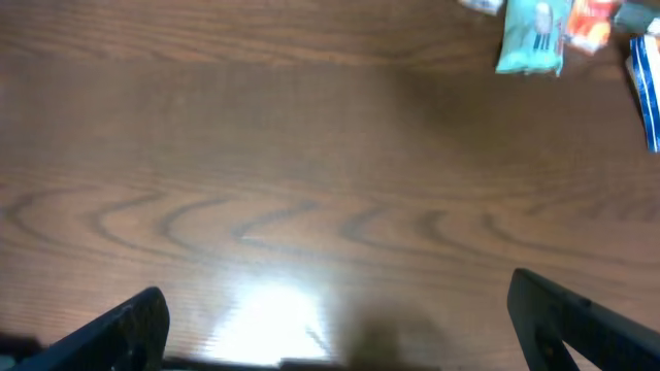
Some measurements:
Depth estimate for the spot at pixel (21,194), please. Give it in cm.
That's 44.0 cm.
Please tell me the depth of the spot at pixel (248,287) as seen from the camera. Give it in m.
I'd say 0.415 m.
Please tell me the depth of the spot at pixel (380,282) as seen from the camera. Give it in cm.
Close to 40.9 cm.
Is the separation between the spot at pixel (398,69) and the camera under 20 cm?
no
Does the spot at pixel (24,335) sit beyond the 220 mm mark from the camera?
yes
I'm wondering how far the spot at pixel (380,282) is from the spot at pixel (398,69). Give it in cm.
I'd say 27.3 cm.
